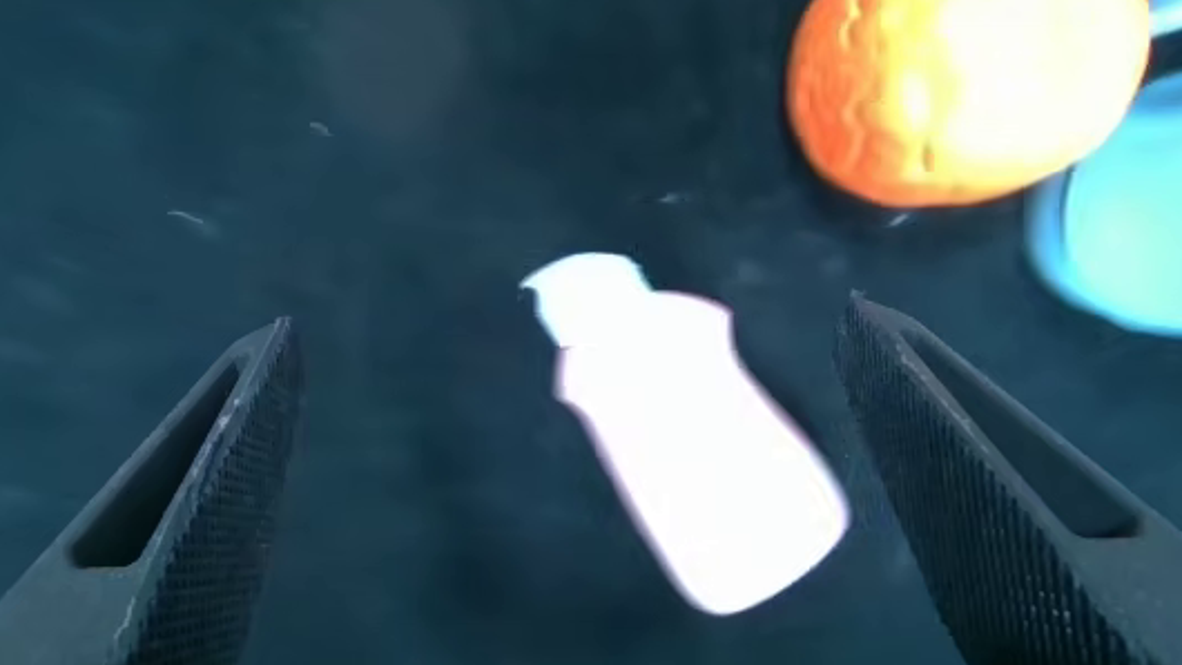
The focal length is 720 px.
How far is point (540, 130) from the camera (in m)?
0.209
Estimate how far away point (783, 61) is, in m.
0.215
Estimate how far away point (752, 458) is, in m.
0.203
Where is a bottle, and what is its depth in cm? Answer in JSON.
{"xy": [734, 503], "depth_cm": 20.4}
